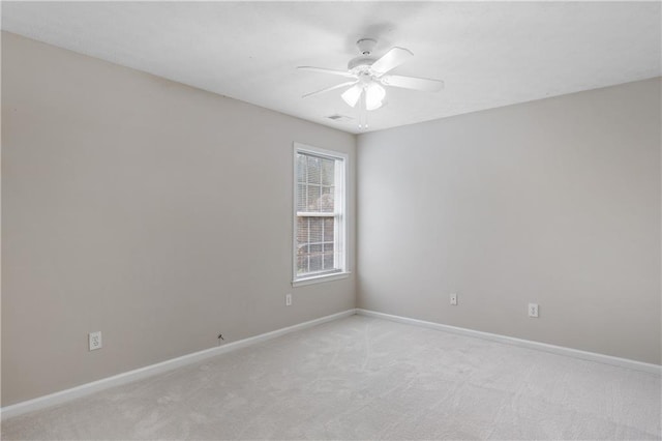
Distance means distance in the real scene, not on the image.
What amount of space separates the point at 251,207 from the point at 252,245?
389 mm

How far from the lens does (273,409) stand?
2.54 m

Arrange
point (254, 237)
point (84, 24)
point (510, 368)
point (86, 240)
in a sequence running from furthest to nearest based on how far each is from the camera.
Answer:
1. point (254, 237)
2. point (510, 368)
3. point (86, 240)
4. point (84, 24)

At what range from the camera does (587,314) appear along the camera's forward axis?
350cm

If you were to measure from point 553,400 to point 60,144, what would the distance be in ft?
12.6

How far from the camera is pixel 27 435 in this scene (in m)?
2.24

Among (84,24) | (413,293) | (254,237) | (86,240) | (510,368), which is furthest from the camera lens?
(413,293)

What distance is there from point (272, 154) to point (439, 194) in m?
1.94

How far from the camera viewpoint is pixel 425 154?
4566mm

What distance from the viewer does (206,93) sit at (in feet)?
11.5

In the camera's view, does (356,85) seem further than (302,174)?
No

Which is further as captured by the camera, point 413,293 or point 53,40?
point 413,293

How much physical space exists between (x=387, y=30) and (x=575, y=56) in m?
1.46

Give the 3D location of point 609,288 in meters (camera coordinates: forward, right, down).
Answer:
(3.39, 2.45, 0.59)

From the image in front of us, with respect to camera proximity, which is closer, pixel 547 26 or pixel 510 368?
pixel 547 26

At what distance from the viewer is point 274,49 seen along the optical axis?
2668 millimetres

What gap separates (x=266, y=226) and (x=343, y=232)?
1.33 metres

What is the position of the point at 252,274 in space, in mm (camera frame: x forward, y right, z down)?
(3922, -793, 552)

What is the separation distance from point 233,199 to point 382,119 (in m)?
1.95

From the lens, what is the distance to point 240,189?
382 cm

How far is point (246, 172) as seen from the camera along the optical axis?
387 cm

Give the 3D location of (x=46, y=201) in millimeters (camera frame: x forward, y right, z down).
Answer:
(2600, -1919, -129)

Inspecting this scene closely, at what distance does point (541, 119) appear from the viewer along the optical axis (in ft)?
12.3
